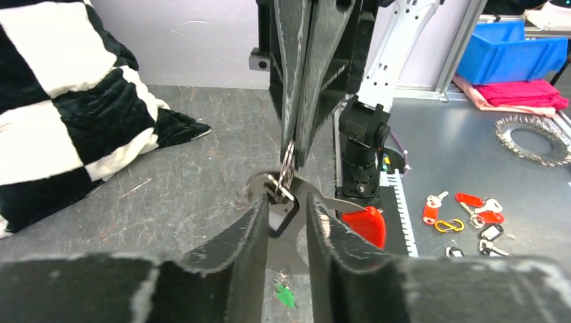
How far does the arm still need to advance before the fingertips are even with the green key at (285, 294)? No need to be exact.

~39 mm

For the green key at (285, 294), what's the left/right correction for the gripper? No need to be exact.

left 4 mm

